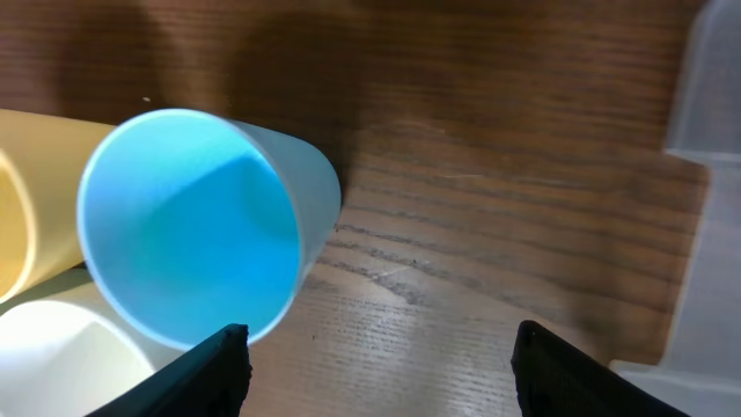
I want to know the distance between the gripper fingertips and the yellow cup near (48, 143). 13.6 centimeters from the fingertips.
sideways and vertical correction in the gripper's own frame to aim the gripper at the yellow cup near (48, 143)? Go 11.7 centimeters to the left and 3.5 centimeters up.
